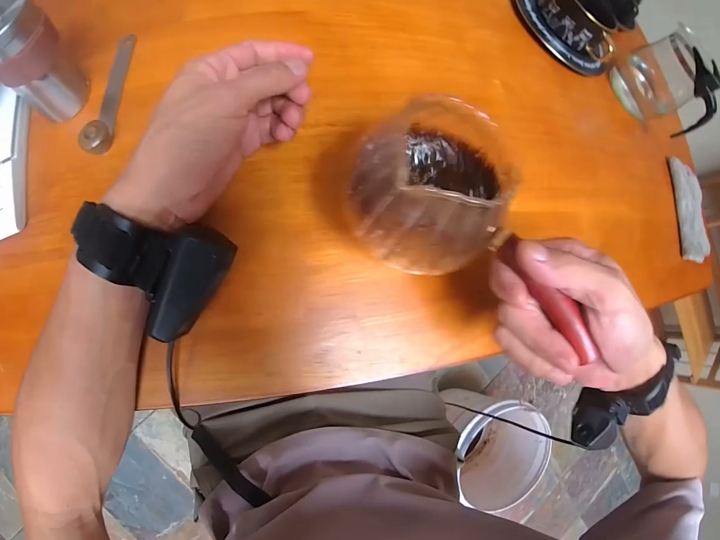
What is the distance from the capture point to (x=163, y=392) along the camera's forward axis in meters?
0.22

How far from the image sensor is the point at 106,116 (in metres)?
0.22

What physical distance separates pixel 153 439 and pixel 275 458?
0.73m

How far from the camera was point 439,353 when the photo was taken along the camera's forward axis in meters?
0.28

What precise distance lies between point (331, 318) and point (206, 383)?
0.10m

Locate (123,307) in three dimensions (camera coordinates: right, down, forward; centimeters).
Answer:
(-13.4, 2.0, 18.3)

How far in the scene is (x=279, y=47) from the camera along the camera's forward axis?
21.4 cm

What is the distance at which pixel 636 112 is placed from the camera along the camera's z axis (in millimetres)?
372

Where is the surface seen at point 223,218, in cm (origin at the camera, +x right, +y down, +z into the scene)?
(-9.4, -3.7, 24.7)

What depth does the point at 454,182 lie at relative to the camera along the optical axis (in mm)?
246

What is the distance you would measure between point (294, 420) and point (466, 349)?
26.3 centimetres

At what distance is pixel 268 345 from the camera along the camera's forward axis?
0.25 meters

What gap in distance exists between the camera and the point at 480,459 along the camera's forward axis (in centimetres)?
98.7

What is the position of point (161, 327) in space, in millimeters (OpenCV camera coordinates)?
(-114, 32, 193)

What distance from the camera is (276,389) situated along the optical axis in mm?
245
